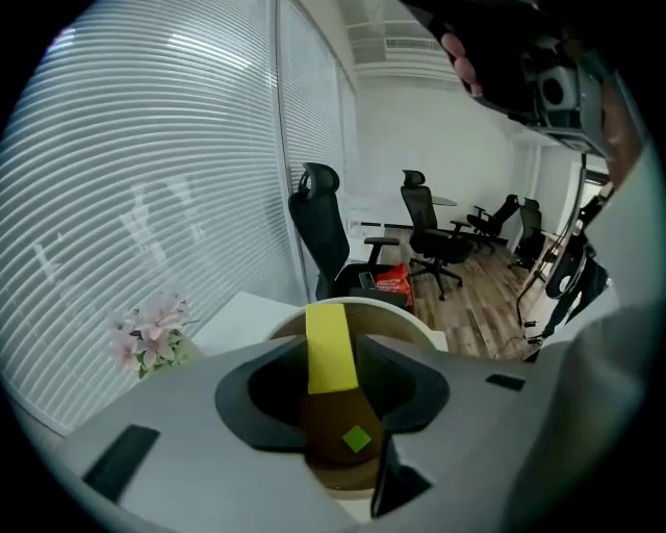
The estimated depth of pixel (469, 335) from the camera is 1094 mm.
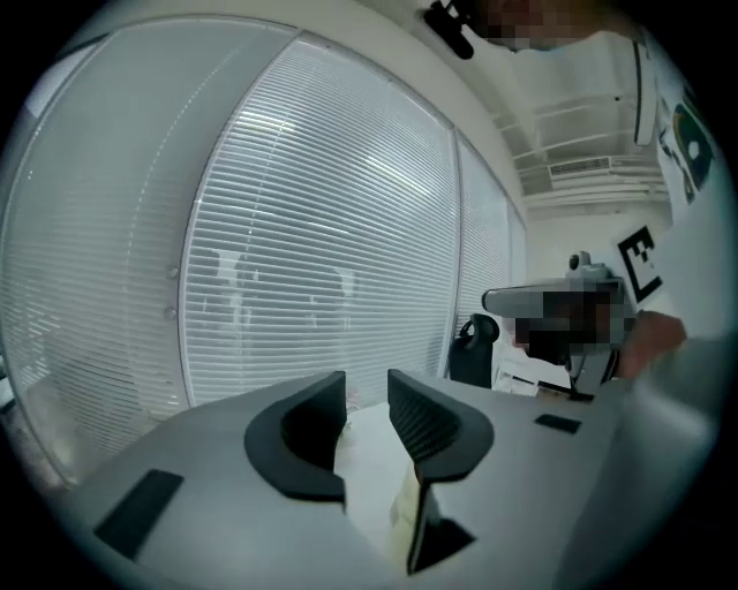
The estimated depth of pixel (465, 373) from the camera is 770 mm.
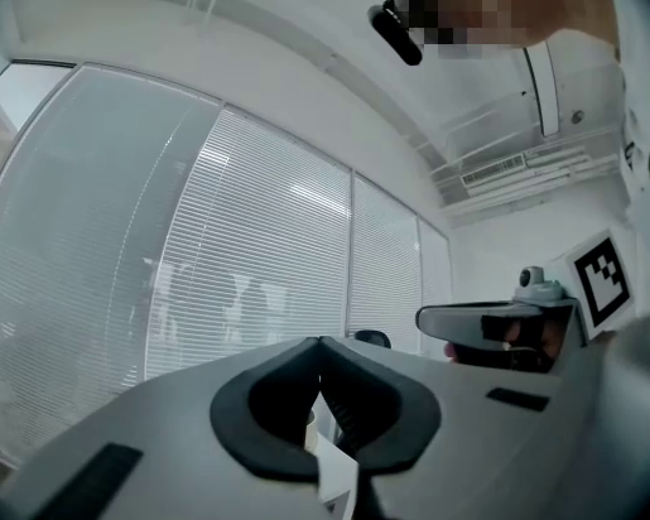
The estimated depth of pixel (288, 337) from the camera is 1012 mm.
